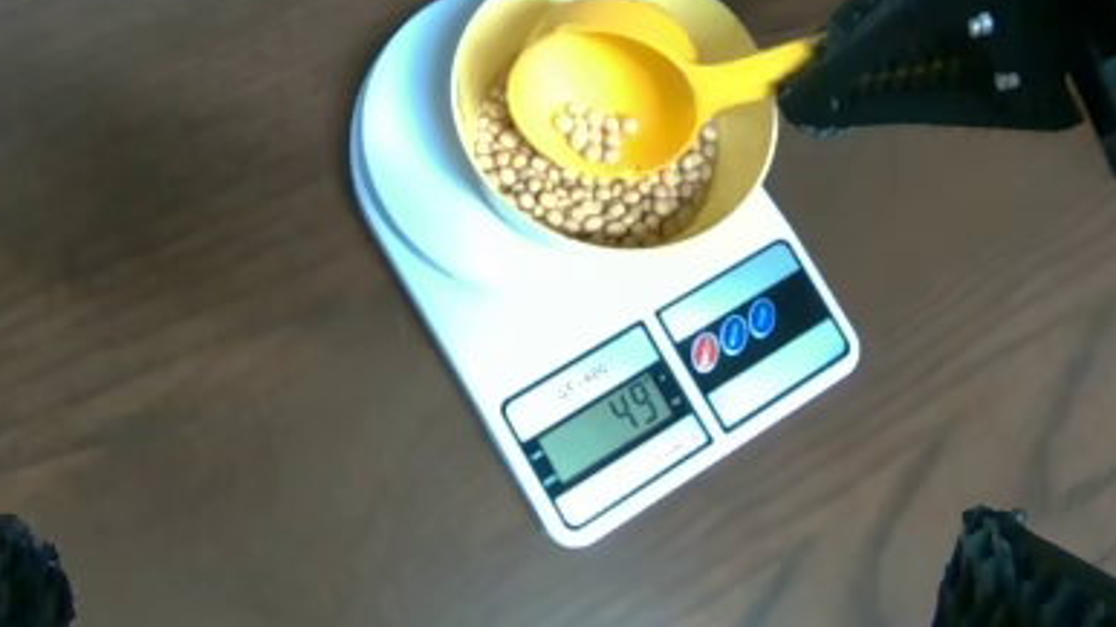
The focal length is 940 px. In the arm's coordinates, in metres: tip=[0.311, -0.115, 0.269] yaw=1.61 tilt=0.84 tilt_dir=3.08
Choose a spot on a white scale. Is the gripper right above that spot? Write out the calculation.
White scale: at (605, 405)
Spot straight below the gripper: (423, 608)
Gap right in the picture ≈ 0.068 m
Gap up in the picture ≈ 0.074 m
Picture right, in the arm's axes = (cos(yaw), sin(yaw)) = (cos(1.61), sin(1.61)) = (-0.039, 0.999)
Picture up, in the arm's axes = (-sin(yaw), cos(yaw)) = (-0.999, -0.039)
Move = gap right × picture right + gap up × picture up = 0.068 × (-0.039, 0.999) + 0.074 × (-0.999, -0.039) = (-0.077, 0.065) m
Target = tip + move = (0.311, -0.115) + (-0.077, 0.065) = (0.234, -0.050) m
Length of the move = √((-0.077)² + 0.065²) = 0.101 m
Lined up (within 0.02 m)? 0.101 ≥ 0.02, so no
